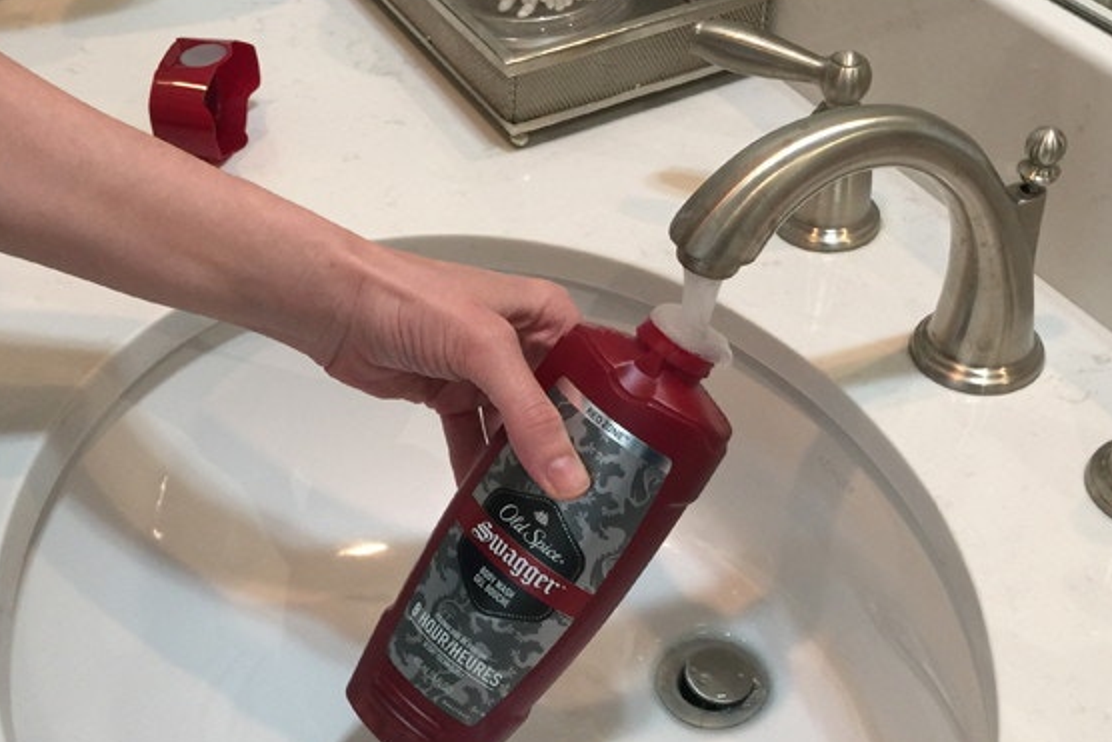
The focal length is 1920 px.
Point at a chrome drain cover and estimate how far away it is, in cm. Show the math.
Position in the image: (713, 683)
Edges: (657, 675), (769, 691)
Size in the image = √((769 - 657)² + (691 - 675)²) = 113 px
Actual size ≈ 5.5 cm
Depth = focal length · actual size / size in the image = 1920 · 5.5 / 113 = 93.5 cm
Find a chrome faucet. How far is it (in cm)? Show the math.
Position in the image: (975, 207)
Edges: (727, 163), (1031, 279)
Size in the image = √((1031 - 727)² + (279 - 163)²) = 325 px
Actual size ≈ 13.5 cm
Depth = focal length · actual size / size in the image = 1920 · 13.5 / 325 = 79.8 cm
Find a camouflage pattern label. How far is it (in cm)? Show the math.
Position in the image: (521, 567)
Edges: (425, 691), (625, 431)
Size in the image = √((625 - 425)² + (691 - 431)²) = 328 px
Actual size ≈ 13.2 cm
Depth = focal length · actual size / size in the image = 1920 · 13.2 / 328 = 77.3 cm
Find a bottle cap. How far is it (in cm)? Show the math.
Position in the image: (205, 97)
Edges: (193, 155), (217, 41)
Size in the image = √((217 - 193)² + (155 - 41)²) = 116 px
Actual size ≈ 5.9 cm
Depth = focal length · actual size / size in the image = 1920 · 5.9 / 116 = 97.7 cm
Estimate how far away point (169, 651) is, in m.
0.89
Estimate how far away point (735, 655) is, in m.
0.94
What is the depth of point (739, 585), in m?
0.97
